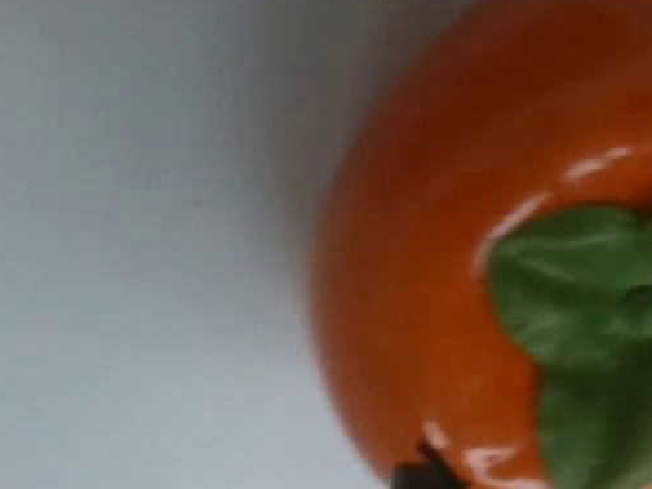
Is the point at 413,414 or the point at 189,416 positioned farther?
the point at 189,416

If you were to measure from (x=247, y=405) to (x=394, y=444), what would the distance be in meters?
0.060

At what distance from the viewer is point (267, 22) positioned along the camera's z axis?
0.191m

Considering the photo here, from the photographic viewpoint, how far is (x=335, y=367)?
161 mm

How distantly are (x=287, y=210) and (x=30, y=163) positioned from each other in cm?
4.4

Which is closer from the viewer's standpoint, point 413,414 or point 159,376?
point 413,414

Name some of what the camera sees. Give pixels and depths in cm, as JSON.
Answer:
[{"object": "round orange persimmon", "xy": [442, 230], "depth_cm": 14.4}]

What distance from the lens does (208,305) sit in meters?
0.203

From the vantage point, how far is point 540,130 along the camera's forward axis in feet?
0.463

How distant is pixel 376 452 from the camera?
160 mm

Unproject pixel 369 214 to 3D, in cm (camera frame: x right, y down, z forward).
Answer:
(0.6, -0.4, 15.3)

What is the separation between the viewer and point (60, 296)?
19.8cm

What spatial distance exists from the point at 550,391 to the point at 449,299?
0.059 feet

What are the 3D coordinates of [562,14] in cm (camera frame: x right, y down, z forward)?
(3.0, -2.9, 14.9)

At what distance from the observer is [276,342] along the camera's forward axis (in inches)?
8.20

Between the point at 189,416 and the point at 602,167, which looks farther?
the point at 189,416

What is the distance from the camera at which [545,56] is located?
0.478 feet

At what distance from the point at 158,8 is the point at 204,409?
0.234 ft
